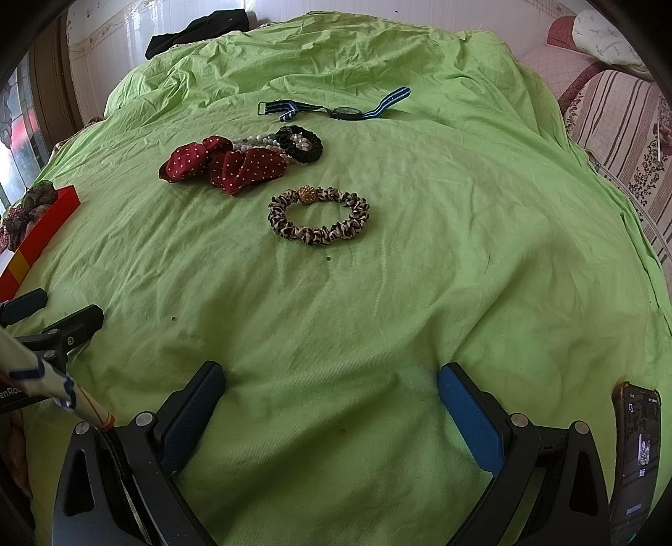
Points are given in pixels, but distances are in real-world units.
The direct distance between the spot at <240, 280> and the spot at <255, 340> works out to 0.036 m.
The direct distance between the spot at <209, 375> and the spot at <198, 287> works out to 0.056 m.
The direct distance between the spot at <225, 195> and the spot at <234, 124> works out to 0.181 m.
In terms of distance to the camera, between the spot at <255, 340> and the spot at <234, 124> the larger belongs to the spot at <234, 124>.
